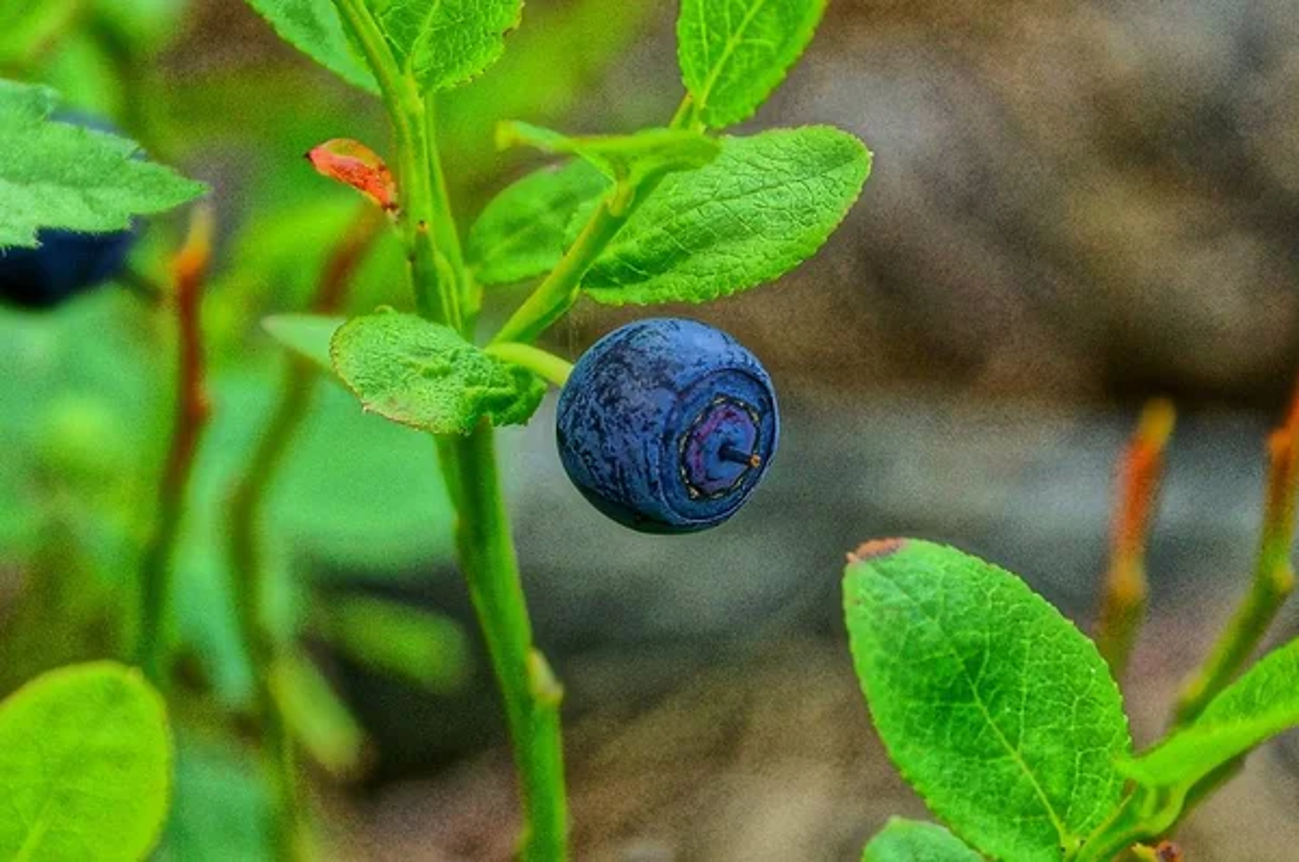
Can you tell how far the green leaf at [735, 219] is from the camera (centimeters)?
9.0 centimeters.
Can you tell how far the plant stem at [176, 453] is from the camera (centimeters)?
11.9 centimeters.
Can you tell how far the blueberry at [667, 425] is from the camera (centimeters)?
9.6 centimeters.
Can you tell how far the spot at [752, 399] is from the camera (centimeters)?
9.8 centimeters.
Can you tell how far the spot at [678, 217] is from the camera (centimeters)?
9.1 centimeters.
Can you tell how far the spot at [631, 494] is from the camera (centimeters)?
9.7 centimeters.
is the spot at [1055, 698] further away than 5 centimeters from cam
Yep.
